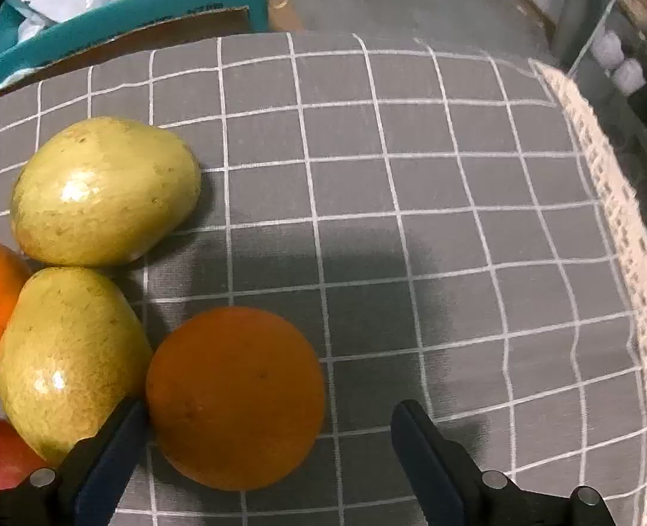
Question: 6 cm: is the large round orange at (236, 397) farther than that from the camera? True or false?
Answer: true

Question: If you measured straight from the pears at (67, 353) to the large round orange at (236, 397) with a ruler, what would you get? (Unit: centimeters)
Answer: I get 5.7 cm.

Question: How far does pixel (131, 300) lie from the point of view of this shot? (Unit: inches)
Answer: The depth is 6.0 in.

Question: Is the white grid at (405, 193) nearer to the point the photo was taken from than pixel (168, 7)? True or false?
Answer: true

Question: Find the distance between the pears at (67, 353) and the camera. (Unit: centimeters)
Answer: Depth: 9.2 cm.

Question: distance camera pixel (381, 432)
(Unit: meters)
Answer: About 0.139 m.

